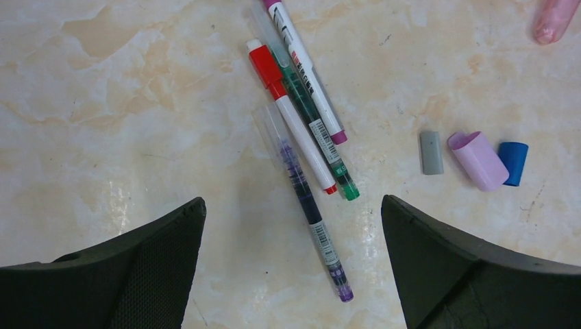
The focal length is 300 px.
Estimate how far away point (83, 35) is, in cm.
18.2
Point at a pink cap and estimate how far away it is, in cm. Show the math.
Position in the image: (471, 147)
Opposite edges: (460, 131), (498, 186)
Size in pixels = √((498 − 460)² + (186 − 131)²) = 67 px
Physical size ≈ 4.6 cm
Distance from the camera = focal length × physical size / size in pixels = 300 × 4.6 / 67 = 20.6 cm
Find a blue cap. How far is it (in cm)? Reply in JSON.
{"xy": [513, 150], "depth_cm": 21.4}
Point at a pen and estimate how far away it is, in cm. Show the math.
Position in the image: (275, 136)
Opposite edges: (264, 108), (347, 301)
Size in pixels = √((347 − 264)² + (301 − 108)²) = 210 px
Physical size ≈ 14.1 cm
Distance from the camera = focal length × physical size / size in pixels = 300 × 14.1 / 210 = 20.1 cm
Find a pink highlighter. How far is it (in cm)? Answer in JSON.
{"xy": [558, 13], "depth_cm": 22.1}
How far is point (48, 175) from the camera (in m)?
0.18
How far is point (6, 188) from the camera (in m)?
0.17
